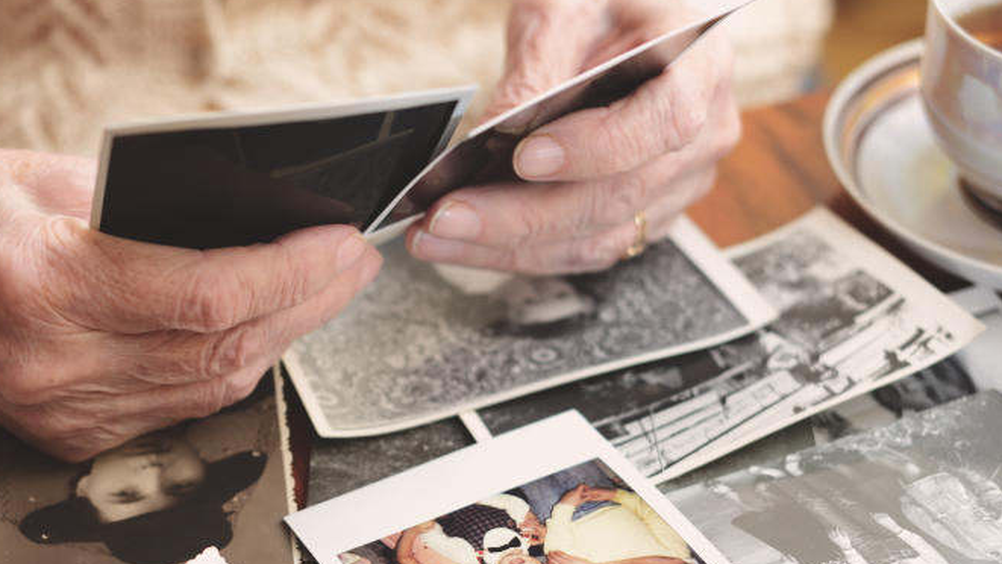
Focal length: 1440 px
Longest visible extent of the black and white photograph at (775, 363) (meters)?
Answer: 0.136m.
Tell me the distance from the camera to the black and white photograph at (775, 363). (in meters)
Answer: 0.428m.
